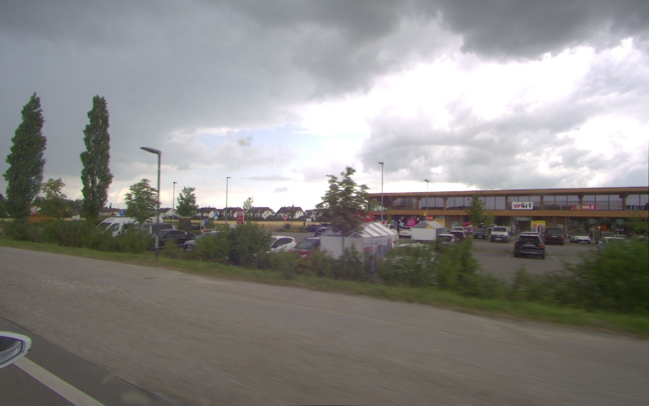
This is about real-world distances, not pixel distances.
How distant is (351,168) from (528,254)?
16762 mm

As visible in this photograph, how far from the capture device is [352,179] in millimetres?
14661

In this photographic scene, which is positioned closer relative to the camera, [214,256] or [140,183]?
[214,256]

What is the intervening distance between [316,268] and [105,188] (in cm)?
4315

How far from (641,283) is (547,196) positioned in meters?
64.1

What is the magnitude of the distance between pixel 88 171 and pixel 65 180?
1786 centimetres

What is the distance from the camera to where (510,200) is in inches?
2535

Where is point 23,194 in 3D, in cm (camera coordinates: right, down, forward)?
(-3430, -165, 3782)

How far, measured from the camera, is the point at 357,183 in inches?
550

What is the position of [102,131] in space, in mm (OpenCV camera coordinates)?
(-29609, -9995, 44291)

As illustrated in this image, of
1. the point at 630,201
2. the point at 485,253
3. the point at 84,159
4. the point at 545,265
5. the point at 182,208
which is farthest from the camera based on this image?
the point at 630,201

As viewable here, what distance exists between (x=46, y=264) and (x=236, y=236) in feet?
22.5

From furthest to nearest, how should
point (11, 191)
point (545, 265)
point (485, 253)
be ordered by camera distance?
point (11, 191)
point (485, 253)
point (545, 265)

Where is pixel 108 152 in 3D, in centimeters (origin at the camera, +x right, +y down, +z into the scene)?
(-2882, -732, 4426)

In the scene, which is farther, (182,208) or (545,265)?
(182,208)

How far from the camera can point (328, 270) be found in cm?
1190

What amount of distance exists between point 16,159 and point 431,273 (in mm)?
48598

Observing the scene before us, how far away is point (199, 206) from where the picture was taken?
57322 millimetres

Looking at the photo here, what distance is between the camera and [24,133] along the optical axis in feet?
125

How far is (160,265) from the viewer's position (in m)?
11.3

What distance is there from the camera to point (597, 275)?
797 centimetres

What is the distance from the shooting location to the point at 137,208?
69.8 ft

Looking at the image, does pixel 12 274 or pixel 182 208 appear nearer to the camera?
pixel 12 274
